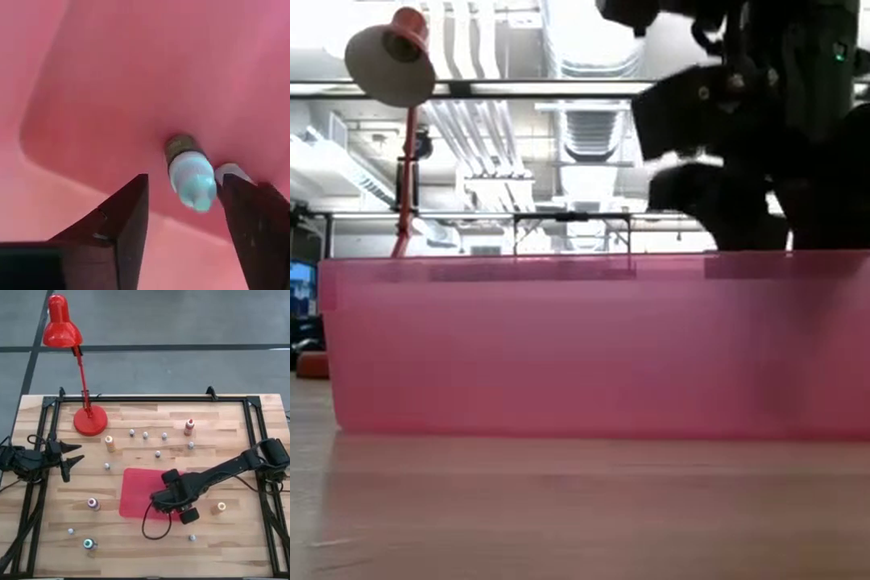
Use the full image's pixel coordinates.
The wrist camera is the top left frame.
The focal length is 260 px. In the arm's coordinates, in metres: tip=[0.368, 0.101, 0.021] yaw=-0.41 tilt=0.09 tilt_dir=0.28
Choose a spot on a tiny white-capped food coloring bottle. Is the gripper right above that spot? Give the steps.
Tiny white-capped food coloring bottle: at (191, 172)
Going straight down, the gripper lands at: (192, 190)
Offset right in the image ≈ -0.003 m
Offset up in the image ≈ 0.011 m
Image right, in the arm's axes = (cos(yaw), sin(yaw)) = (cos(-0.41), sin(-0.41)) = (0.917, -0.399)
Image up, in the arm's axes = (-sin(yaw), cos(yaw)) = (0.399, 0.917)
Move = offset right × image right + offset up × image up = -0.003 × (0.917, -0.399) + 0.011 × (0.399, 0.917) = (0.002, 0.011) m
Target = tip + move = (0.368, 0.101) + (0.002, 0.011) = (0.370, 0.112) m
Distance to move = √(0.002² + 0.011²) = 0.011 m
Lined up (within 0.02 m)? 0.011 < 0.02, so yes
